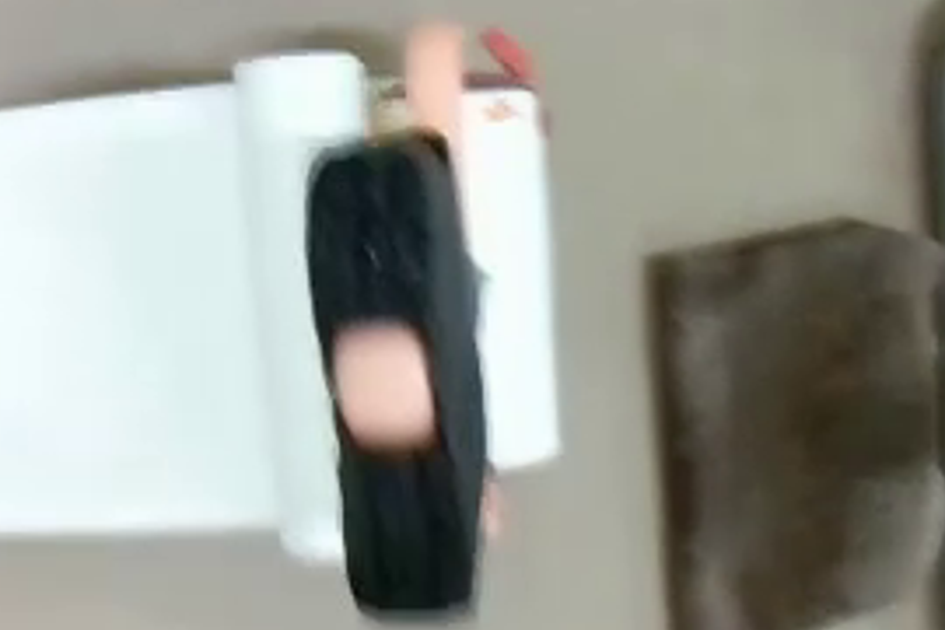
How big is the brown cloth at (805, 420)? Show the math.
Physical span ≈ 16.5 cm
Edge pixels: (794, 227), (817, 629)
Apparent span = √((817 - 794)² + (629 - 227)²) = 403 px
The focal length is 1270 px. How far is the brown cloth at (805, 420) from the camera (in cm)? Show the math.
Distance = focal length × physical span / apparent span = 1270 × 16.5 / 403 = 52.0 cm
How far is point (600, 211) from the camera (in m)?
0.433
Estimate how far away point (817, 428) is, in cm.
50.1
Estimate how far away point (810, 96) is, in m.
0.505
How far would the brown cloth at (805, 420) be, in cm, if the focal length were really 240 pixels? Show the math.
Distance = focal length × physical span / apparent span = 240 × 16.5 / 403 = 9.8 cm
